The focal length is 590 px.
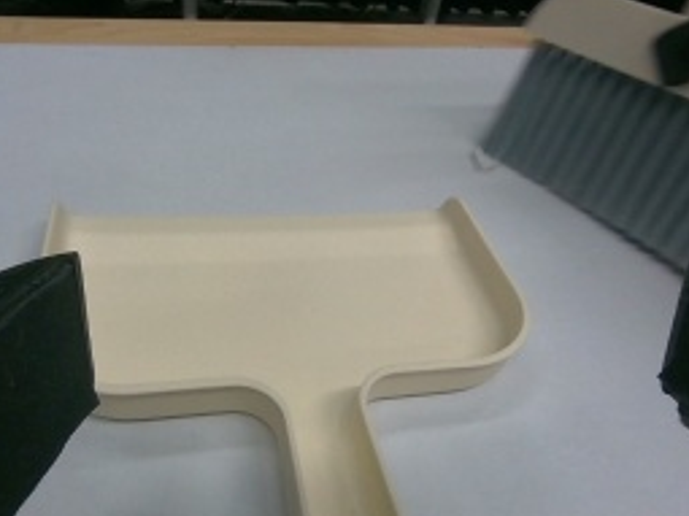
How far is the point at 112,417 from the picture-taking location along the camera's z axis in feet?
0.590

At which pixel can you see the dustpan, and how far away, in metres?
[290,309], 0.228 metres

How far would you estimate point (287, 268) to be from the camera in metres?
0.244

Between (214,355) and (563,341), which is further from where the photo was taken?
(563,341)

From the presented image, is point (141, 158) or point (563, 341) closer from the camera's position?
point (563, 341)

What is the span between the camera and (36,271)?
80 mm

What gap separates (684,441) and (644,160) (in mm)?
136

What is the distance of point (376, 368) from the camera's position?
21.3 centimetres

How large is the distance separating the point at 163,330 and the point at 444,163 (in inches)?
7.41

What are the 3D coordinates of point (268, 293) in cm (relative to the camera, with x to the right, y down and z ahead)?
(-3.0, 1.4, 23.2)

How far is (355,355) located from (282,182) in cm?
11.2

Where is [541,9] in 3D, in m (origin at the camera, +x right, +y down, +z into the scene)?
(0.103, -0.130, 0.309)

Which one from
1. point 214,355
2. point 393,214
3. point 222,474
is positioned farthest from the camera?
point 393,214

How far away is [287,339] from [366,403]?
4.3cm

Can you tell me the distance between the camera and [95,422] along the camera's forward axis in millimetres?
180

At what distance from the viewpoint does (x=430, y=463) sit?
19.0 cm

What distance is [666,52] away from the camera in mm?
263

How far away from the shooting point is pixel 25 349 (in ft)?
0.237
